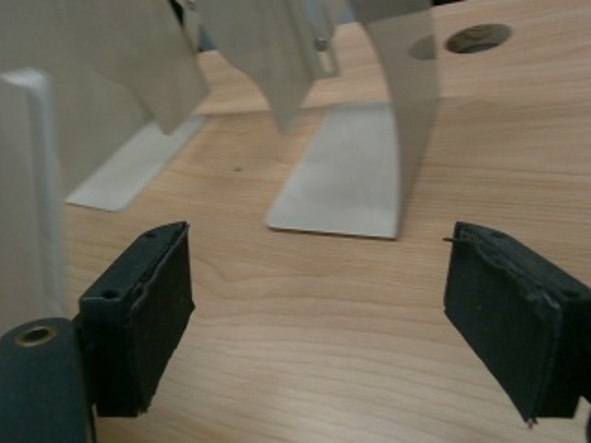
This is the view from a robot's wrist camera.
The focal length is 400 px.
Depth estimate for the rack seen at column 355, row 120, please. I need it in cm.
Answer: 29.4
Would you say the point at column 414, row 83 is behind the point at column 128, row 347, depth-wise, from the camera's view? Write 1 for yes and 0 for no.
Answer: 1
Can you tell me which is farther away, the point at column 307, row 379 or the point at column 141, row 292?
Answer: point at column 307, row 379
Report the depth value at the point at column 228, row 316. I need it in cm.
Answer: 20.9
